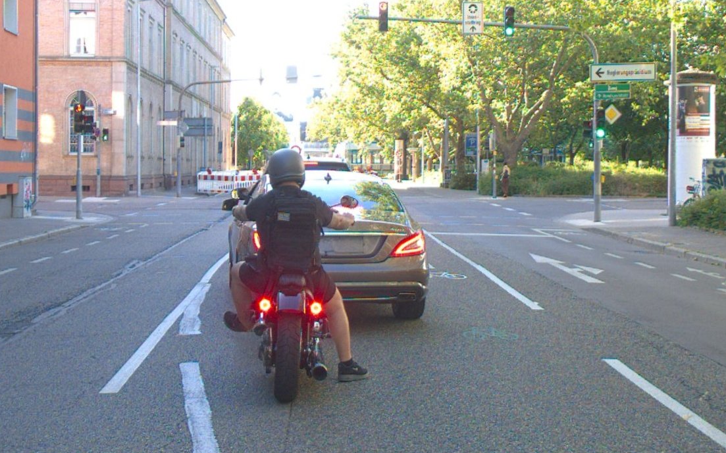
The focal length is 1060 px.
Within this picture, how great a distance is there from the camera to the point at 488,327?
1019 centimetres

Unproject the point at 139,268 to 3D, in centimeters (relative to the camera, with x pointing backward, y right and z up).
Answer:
(-1621, -341, -61)

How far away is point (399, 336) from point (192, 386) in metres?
2.76

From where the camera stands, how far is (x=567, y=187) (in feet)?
174

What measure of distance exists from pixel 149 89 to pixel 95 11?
767 cm

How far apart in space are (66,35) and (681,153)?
2826 cm

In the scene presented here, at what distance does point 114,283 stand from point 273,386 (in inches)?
313

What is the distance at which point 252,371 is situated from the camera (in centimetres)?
728

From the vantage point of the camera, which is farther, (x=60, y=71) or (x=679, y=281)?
(x=60, y=71)

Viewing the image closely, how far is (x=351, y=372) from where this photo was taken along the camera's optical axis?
762cm

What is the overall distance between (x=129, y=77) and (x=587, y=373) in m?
43.3

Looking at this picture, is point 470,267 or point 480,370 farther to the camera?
point 470,267

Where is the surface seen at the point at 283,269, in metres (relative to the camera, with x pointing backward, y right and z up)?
(-7.10, -0.53, -0.27)

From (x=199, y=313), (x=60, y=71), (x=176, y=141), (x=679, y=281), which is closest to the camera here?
(x=199, y=313)

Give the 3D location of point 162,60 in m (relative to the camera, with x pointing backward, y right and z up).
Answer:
(-59.21, -11.25, 8.87)

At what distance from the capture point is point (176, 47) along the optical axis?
205ft

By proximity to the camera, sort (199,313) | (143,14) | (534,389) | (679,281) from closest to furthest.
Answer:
(534,389), (199,313), (679,281), (143,14)

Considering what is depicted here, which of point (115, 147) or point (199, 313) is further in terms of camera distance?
point (115, 147)

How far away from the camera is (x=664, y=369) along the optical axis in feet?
27.3

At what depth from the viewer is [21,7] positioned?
95.5 feet

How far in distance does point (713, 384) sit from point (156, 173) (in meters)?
51.3

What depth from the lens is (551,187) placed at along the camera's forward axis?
53.3m

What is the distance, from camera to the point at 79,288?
1362 cm
